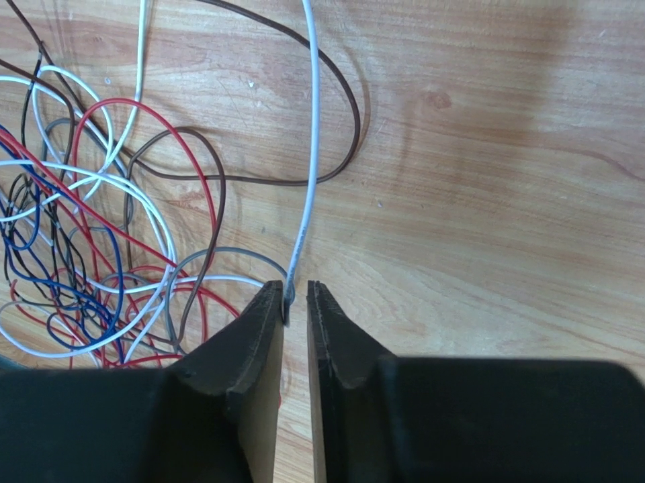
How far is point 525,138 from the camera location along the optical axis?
0.424 ft

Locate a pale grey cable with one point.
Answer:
(310, 150)

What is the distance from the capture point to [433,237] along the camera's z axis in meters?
0.155

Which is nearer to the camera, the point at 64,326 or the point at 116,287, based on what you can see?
the point at 116,287

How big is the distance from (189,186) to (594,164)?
0.481ft

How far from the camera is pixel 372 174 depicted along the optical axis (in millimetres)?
152

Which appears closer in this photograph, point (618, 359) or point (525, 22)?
point (525, 22)

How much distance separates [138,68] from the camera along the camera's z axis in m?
0.165

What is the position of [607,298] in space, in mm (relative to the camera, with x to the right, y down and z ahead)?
(91, 18, 143)

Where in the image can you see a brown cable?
(356,118)

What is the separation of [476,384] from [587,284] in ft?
0.434

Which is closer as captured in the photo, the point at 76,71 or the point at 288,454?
the point at 76,71

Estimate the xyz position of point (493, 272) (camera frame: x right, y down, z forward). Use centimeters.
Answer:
(5.9, 1.1, 15.3)

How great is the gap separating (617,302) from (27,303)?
0.335m

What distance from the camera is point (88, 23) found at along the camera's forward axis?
0.538 feet

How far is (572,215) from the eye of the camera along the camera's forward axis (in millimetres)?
135

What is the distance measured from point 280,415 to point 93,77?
194 mm

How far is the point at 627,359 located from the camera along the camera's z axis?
5.95 inches

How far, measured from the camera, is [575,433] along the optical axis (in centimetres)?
3.1
